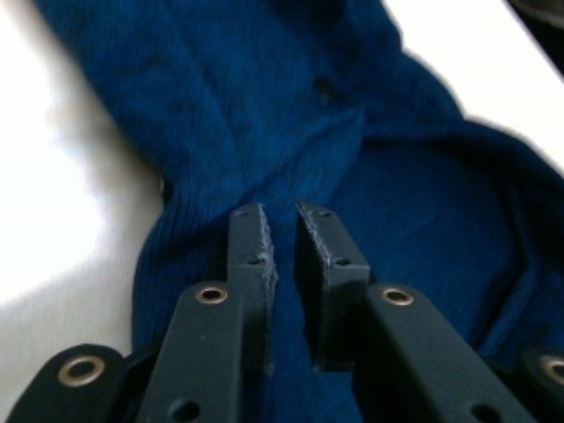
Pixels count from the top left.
**Question:** Which one is closer to the lens, the point at x=554, y=378 or the point at x=208, y=37, in this image?
**Answer:** The point at x=554, y=378.

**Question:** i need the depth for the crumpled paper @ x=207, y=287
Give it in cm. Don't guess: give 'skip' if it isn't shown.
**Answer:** skip

